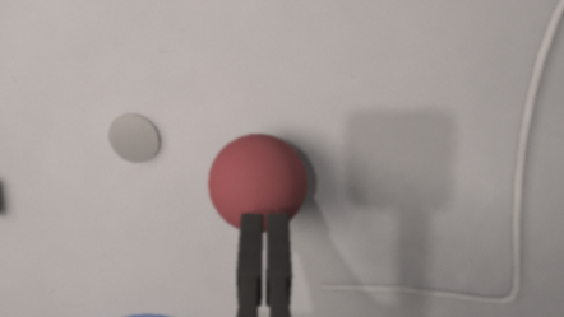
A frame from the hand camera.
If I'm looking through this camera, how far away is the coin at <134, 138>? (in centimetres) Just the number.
17.9

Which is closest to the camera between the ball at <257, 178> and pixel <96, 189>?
ball at <257, 178>

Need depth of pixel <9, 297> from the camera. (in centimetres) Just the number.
22.1

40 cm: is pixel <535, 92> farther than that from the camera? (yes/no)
no

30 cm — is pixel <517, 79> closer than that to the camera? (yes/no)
yes

